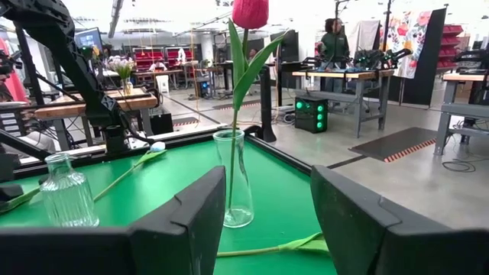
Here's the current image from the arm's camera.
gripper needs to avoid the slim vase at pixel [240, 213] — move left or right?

right

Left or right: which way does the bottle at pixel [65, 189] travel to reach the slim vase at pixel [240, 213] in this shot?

right

